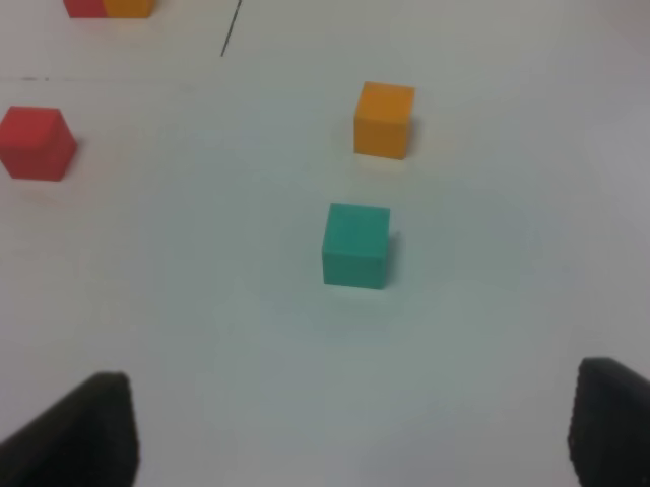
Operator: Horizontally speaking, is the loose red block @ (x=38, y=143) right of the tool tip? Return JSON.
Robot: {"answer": false}
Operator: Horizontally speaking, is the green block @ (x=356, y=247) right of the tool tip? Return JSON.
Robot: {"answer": true}
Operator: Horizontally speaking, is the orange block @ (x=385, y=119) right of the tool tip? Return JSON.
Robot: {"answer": true}
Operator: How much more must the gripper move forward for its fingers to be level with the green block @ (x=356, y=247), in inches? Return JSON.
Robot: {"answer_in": 10.2}
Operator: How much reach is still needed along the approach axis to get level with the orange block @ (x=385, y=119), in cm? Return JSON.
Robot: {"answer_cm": 35.9}
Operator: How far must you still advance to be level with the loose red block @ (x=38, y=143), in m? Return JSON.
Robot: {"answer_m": 0.349}
